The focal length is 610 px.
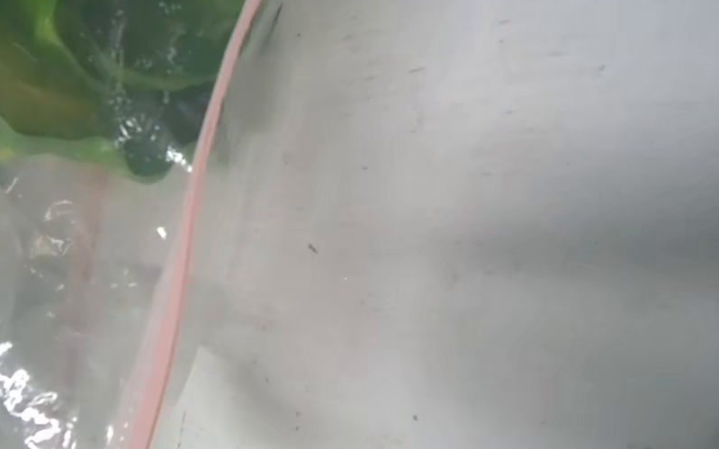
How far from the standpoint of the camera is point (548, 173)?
0.13m

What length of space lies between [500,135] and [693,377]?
0.195ft

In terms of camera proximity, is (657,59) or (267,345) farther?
(267,345)

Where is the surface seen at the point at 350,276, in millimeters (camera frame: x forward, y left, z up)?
(168, 3, -13)

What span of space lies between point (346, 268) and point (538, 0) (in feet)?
0.26

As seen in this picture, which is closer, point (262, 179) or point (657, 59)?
point (657, 59)

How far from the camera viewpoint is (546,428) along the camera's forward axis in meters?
0.13

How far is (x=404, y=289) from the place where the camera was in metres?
0.16

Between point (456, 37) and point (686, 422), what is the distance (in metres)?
0.09

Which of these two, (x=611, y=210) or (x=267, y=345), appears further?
(x=267, y=345)

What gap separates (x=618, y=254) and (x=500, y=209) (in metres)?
0.03

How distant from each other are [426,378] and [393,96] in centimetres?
6.8

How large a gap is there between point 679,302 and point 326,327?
0.294 feet

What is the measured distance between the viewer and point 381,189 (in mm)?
163

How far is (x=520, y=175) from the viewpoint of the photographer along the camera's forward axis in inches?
5.43

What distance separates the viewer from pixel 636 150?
4.84 inches

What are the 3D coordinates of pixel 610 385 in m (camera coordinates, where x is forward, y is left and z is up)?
(0.124, -0.049, -0.030)

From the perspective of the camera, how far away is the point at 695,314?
11.6cm

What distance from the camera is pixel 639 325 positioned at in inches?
4.77

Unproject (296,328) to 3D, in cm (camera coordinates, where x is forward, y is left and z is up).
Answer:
(18.0, 1.9, -2.9)

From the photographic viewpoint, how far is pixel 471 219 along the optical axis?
0.478ft
